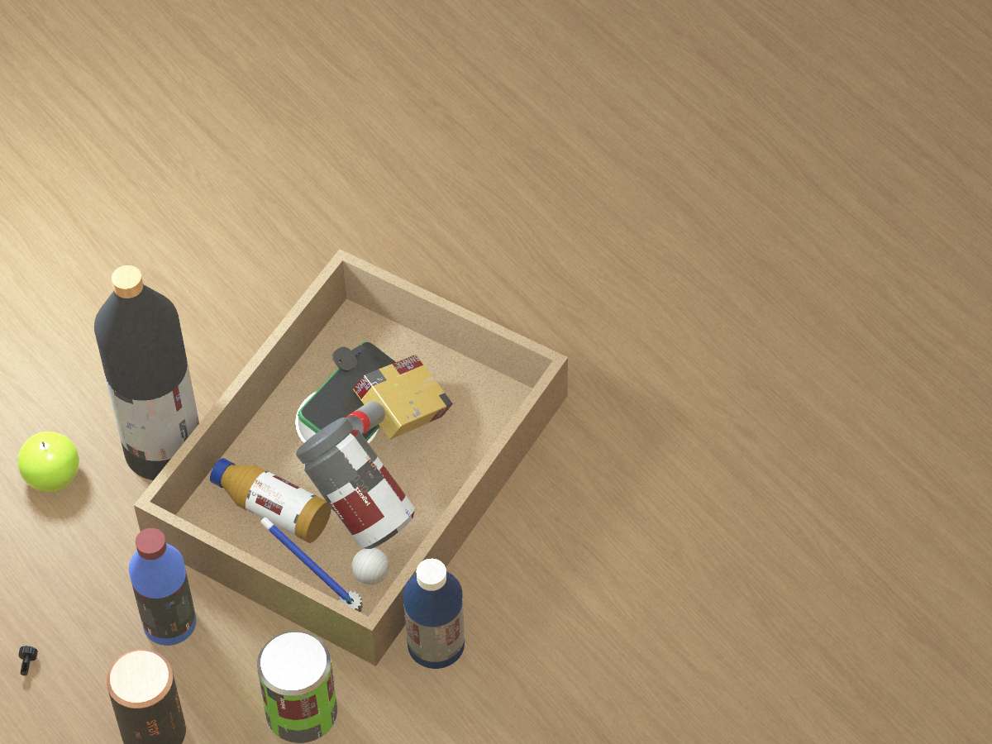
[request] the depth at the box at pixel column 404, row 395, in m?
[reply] 2.78
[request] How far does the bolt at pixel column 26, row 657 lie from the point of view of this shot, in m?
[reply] 2.65
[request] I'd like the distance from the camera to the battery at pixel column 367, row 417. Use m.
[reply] 2.73
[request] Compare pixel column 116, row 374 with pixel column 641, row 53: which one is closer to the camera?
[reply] pixel column 116, row 374
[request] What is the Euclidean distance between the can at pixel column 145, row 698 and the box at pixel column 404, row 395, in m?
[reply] 0.48
